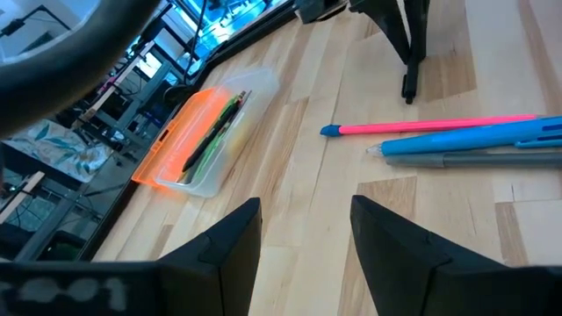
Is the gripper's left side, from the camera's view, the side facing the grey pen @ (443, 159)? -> No
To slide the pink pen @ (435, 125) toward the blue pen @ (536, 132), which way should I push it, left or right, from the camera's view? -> Right
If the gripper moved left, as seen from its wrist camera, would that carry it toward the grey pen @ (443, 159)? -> No
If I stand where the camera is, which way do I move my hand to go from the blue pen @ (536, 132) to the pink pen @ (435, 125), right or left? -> Left
